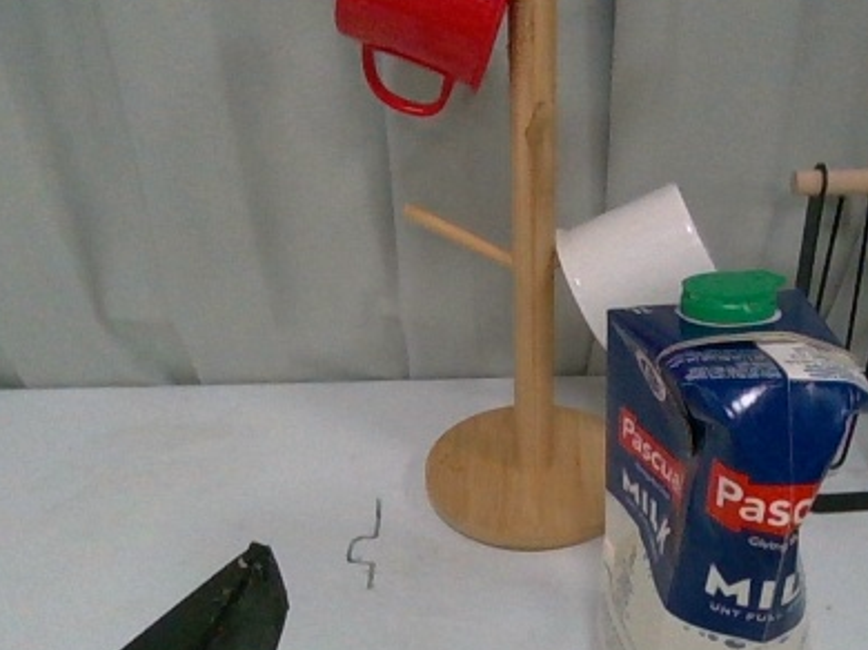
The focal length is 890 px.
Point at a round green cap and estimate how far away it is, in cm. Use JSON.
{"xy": [731, 297], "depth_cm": 27.1}
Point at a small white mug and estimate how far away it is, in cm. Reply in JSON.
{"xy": [630, 257], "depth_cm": 42.2}
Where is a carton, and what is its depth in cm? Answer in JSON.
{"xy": [731, 419], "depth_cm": 23.8}
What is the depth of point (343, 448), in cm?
55.1
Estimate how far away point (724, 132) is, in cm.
50.3
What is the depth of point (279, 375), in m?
0.60
